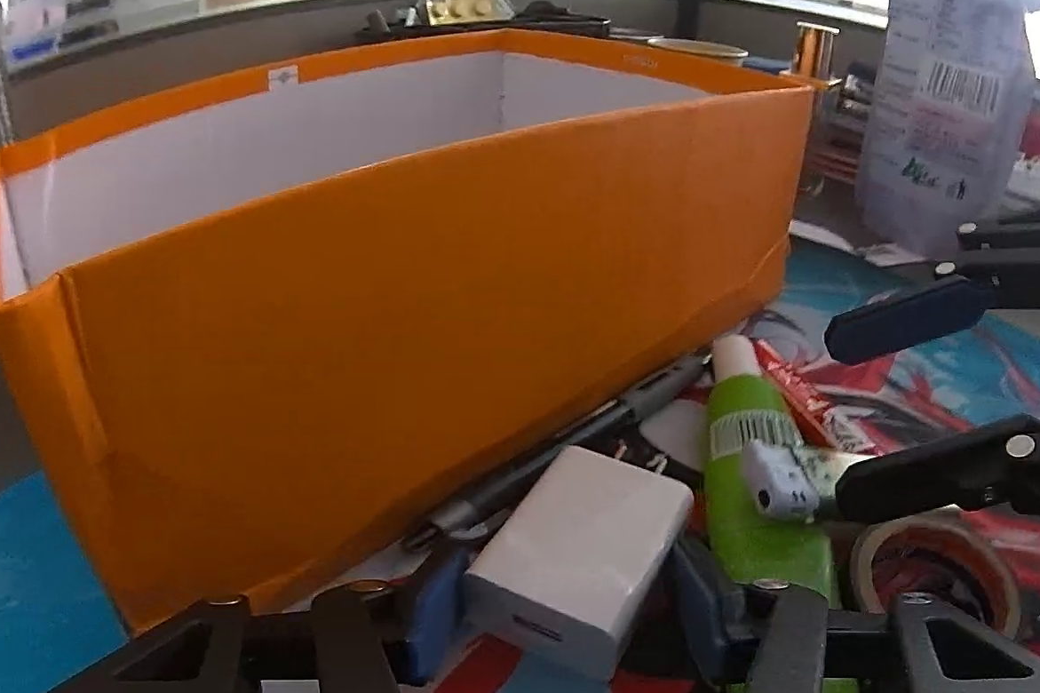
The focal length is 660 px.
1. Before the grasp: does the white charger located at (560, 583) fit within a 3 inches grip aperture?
Yes.
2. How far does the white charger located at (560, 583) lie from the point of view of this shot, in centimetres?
13.4
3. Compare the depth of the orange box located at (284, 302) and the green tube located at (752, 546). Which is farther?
green tube
